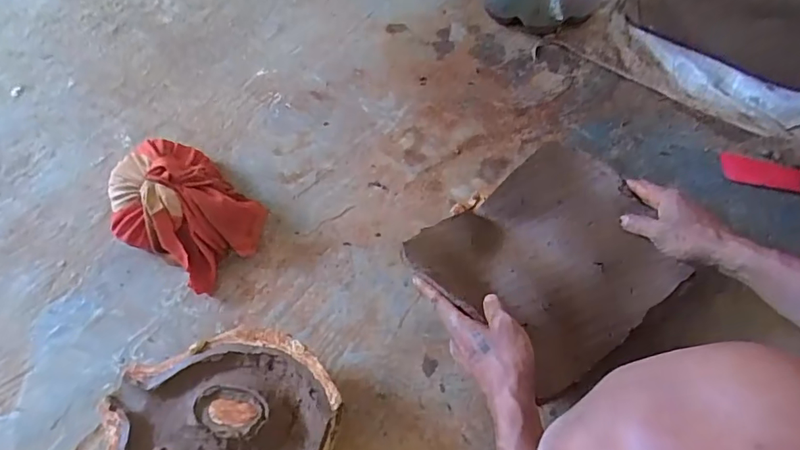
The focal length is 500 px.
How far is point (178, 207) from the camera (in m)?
0.677
